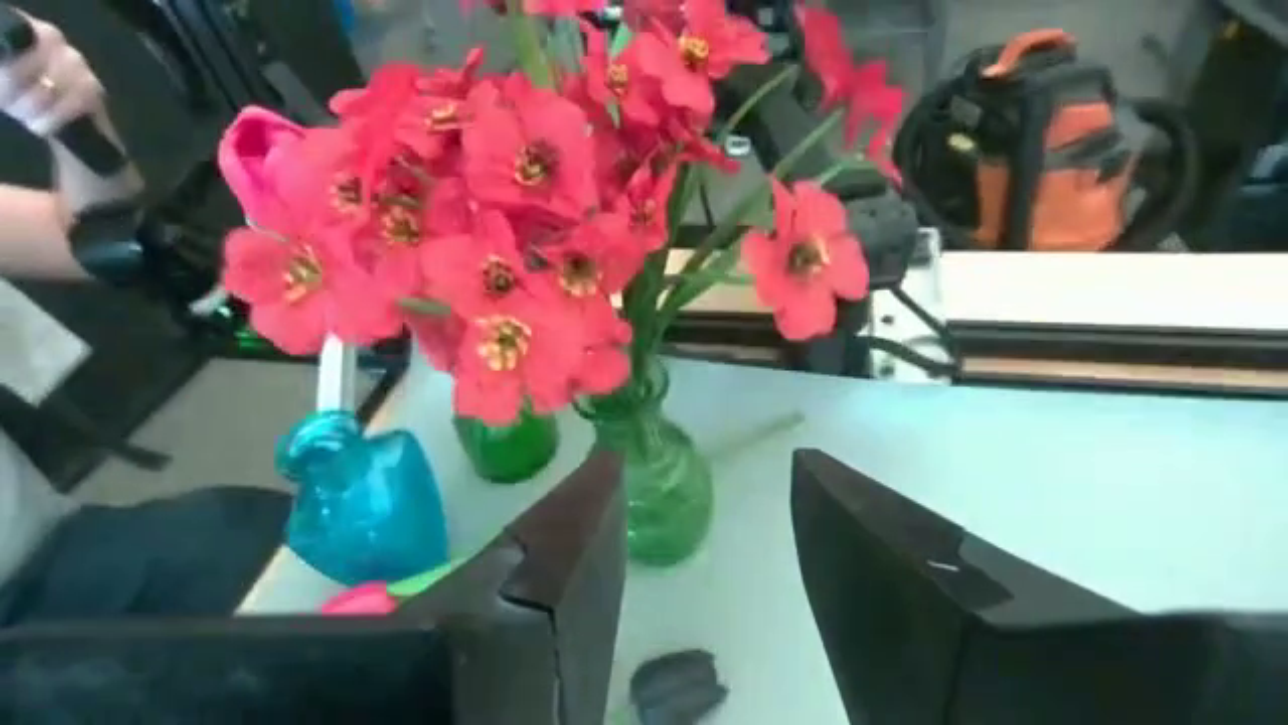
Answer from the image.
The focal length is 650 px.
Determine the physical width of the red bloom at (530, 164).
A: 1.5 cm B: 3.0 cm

B

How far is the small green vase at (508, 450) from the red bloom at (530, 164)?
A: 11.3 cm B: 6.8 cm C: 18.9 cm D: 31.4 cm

D

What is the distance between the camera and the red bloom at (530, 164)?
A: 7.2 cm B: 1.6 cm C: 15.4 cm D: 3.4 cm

C

